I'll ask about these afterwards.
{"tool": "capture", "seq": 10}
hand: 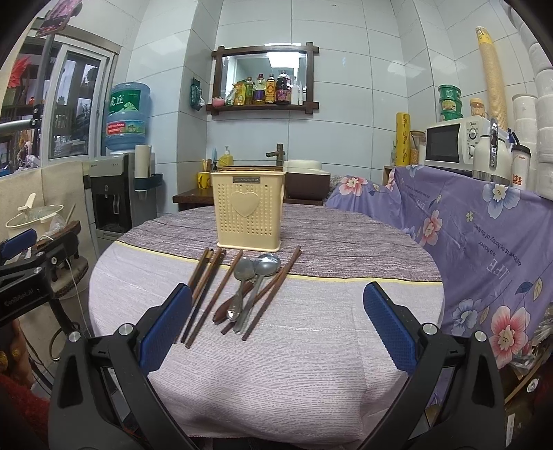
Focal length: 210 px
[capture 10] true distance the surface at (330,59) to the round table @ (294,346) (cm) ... 166.8
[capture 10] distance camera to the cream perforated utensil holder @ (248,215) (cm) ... 41.2
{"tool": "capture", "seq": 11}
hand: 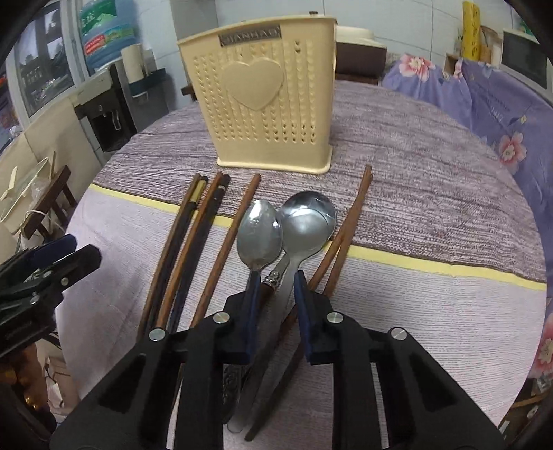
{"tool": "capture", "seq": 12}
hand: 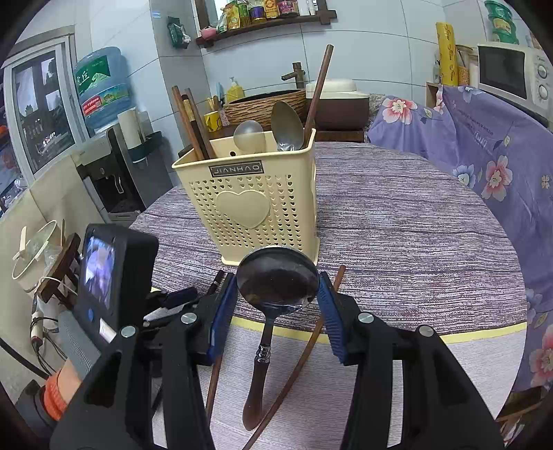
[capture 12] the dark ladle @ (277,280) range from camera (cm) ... 11.0
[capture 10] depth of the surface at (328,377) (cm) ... 15.3
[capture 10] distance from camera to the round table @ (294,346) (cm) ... 19.6
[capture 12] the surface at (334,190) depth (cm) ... 38.6
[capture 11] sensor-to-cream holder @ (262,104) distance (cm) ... 16.8
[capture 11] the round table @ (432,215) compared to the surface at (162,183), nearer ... round table @ (432,215)
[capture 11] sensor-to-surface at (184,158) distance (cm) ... 27.3
